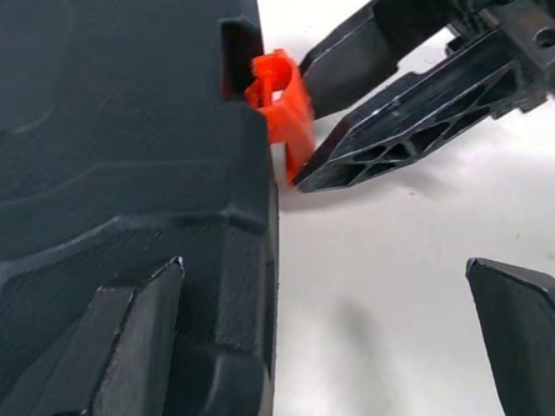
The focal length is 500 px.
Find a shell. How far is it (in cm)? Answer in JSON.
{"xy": [61, 134], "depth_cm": 12.4}
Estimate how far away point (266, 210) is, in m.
0.121
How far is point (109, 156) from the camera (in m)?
0.121
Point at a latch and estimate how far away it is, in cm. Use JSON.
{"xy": [276, 111], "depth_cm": 15.1}
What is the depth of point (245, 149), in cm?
12.6
